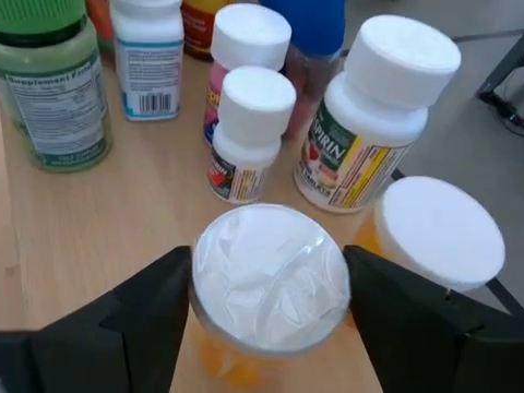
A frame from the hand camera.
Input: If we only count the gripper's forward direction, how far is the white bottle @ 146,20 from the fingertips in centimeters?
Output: 10.1 cm.
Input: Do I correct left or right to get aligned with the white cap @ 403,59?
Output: Right.
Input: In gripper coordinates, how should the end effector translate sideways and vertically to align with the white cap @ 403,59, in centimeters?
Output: 5.4 cm right, 5.8 cm up.
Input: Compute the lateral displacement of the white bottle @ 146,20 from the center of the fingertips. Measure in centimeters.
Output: 5.4 cm left.
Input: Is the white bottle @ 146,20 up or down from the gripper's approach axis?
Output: Up.
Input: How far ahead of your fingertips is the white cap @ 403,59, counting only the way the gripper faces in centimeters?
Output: 4.7 cm.
